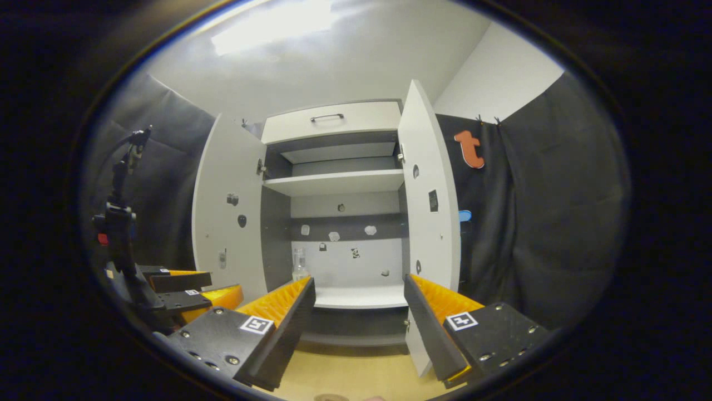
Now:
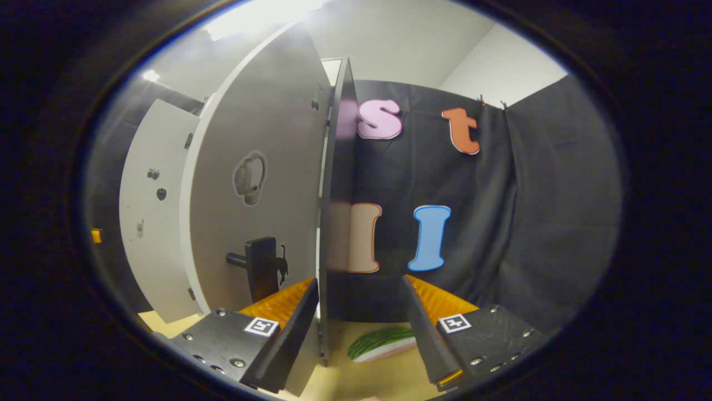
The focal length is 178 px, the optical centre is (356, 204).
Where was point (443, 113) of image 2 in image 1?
[455, 137]
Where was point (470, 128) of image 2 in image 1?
[475, 146]
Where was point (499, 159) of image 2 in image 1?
[499, 169]
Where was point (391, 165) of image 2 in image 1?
hidden
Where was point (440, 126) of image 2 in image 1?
[454, 148]
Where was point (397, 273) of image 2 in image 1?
hidden
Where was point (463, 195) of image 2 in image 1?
[477, 200]
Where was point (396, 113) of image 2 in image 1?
hidden
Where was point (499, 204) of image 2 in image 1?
[504, 203]
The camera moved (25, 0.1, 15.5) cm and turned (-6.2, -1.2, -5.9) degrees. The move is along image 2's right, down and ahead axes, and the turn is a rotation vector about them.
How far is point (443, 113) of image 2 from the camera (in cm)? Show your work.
In image 1: (455, 137)
Lens distortion: too large to triangulate
Depth ~ 67.5 cm
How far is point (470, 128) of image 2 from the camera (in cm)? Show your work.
In image 1: (475, 146)
Lens distortion: too large to triangulate
Depth ~ 66.7 cm
